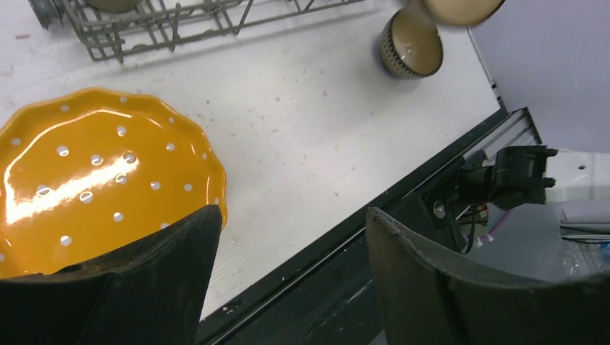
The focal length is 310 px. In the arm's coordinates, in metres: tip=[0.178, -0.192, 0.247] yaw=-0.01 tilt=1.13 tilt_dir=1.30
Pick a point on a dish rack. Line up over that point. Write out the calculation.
Dish rack: pixel (170, 25)
Where the gripper would land: (202, 222)
Error right in the image ~ -0.053 m
Error up in the image ~ 0.233 m
Image right, in the arm's axes = (cos(yaw), sin(yaw)) = (cos(-0.01), sin(-0.01)) = (1.000, -0.010)
Image up, in the arm's axes = (-sin(yaw), cos(yaw)) = (0.010, 1.000)
Move = error right * image right + error up * image up = -0.053 * (1.000, -0.010) + 0.233 * (0.010, 1.000) = (-0.051, 0.234) m
New position = tip + move = (0.178, -0.192) + (-0.051, 0.234) = (0.127, 0.042) m
Length of the move = sqrt((-0.051)**2 + 0.234**2) = 0.239 m
Lined up to begin with (within 0.02 m)? 0.239 >= 0.02, so no
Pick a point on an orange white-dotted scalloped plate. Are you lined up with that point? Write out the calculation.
Orange white-dotted scalloped plate: pixel (111, 168)
Where the gripper would land: (202, 222)
Error right in the image ~ -0.093 m
Error up in the image ~ 0.046 m
Image right, in the arm's axes = (cos(yaw), sin(yaw)) = (cos(-0.01), sin(-0.01)) = (1.000, -0.010)
Image up, in the arm's axes = (-sin(yaw), cos(yaw)) = (0.010, 1.000)
Move = error right * image right + error up * image up = -0.093 * (1.000, -0.010) + 0.046 * (0.010, 1.000) = (-0.093, 0.047) m
New position = tip + move = (0.178, -0.192) + (-0.093, 0.047) = (0.085, -0.145) m
Length of the move = sqrt((-0.093)**2 + 0.047**2) = 0.104 m
Lined up (within 0.02 m)? 0.104 >= 0.02, so no
